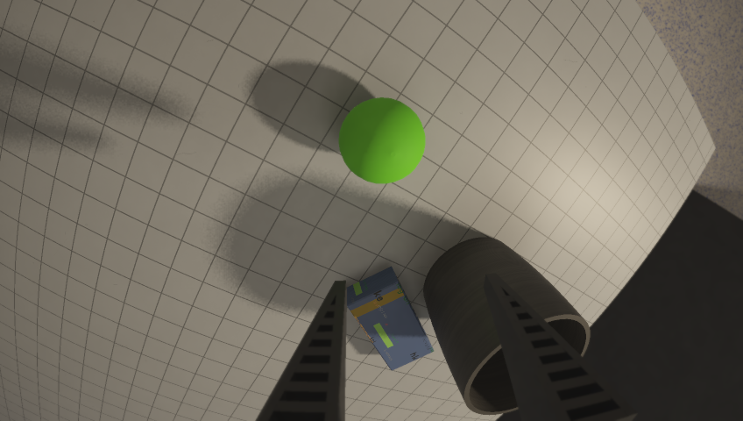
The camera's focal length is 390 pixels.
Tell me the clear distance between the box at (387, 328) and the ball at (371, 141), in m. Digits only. 0.07
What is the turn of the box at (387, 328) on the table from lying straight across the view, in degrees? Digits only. 67
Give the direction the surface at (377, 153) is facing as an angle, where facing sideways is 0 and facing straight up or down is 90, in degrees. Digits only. 69
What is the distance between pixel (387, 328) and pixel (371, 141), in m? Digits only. 0.14
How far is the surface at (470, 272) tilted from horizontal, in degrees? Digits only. 86
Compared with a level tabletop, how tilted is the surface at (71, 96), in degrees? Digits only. 0
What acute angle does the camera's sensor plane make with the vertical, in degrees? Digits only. 61
